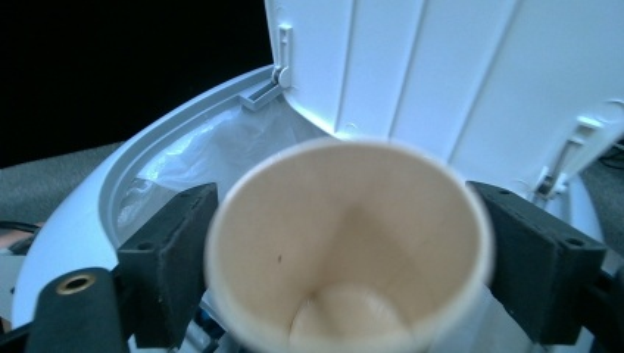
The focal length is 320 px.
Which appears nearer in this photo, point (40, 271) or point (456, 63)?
point (40, 271)

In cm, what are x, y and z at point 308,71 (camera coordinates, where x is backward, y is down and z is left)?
(-18.3, -6.0, 0.2)

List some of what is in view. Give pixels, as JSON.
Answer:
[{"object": "cup", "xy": [346, 243]}]

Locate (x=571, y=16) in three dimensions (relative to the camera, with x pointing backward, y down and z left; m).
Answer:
(-0.105, -0.053, -0.086)

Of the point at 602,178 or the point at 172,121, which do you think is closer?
the point at 172,121

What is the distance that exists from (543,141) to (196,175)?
0.530 feet

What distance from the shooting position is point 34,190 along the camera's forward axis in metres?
1.316

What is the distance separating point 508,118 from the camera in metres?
0.131

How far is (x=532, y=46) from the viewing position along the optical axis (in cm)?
11.5

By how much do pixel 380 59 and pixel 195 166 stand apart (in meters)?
0.110

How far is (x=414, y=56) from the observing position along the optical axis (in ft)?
0.473

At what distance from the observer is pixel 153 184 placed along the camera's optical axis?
152 millimetres

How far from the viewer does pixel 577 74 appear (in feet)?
0.361

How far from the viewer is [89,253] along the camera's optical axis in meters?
0.108

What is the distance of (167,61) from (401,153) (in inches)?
38.83

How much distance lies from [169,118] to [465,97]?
0.461 ft

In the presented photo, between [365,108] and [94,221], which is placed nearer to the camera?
[94,221]

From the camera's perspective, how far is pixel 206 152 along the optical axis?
177 millimetres
